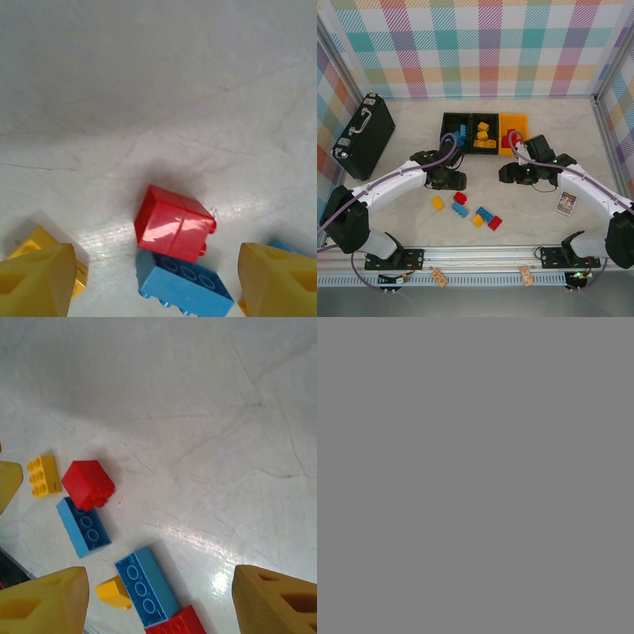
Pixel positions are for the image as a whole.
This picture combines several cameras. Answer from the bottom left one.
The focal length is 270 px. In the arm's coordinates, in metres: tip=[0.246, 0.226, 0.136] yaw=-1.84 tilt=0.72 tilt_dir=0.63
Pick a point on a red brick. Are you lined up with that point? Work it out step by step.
Red brick: pixel (175, 627)
Going straight down, the gripper lands at: (254, 521)
Gap right in the picture ≈ -0.060 m
Gap up in the picture ≈ -0.092 m
Picture right, in the arm's axes = (cos(yaw), sin(yaw)) = (cos(-1.84), sin(-1.84)) = (-0.266, -0.964)
Picture up, in the arm's axes = (-sin(yaw), cos(yaw)) = (0.964, -0.266)
Move = gap right × picture right + gap up × picture up = -0.060 × (-0.266, -0.964) + (-0.092) × (0.964, -0.266) = (-0.073, 0.082) m
New position = tip + move = (0.246, 0.226) + (-0.073, 0.082) = (0.173, 0.308) m
Length of the move = √((-0.073)² + 0.082²) = 0.110 m
Lined up (within 0.02 m)? 0.110 ≥ 0.02, so no
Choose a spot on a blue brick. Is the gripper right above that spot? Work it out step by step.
Blue brick: pixel (145, 585)
Going straight down, the gripper lands at: (254, 521)
Gap right in the picture ≈ -0.089 m
Gap up in the picture ≈ -0.063 m
Picture right, in the arm's axes = (cos(yaw), sin(yaw)) = (cos(-1.84), sin(-1.84)) = (-0.266, -0.964)
Picture up, in the arm's axes = (-sin(yaw), cos(yaw)) = (0.964, -0.266)
Move = gap right × picture right + gap up × picture up = -0.089 × (-0.266, -0.964) + (-0.063) × (0.964, -0.266) = (-0.037, 0.103) m
New position = tip + move = (0.246, 0.226) + (-0.037, 0.103) = (0.209, 0.329) m
Length of the move = √((-0.037)² + 0.103²) = 0.109 m
Lined up (within 0.02 m)? 0.109 ≥ 0.02, so no
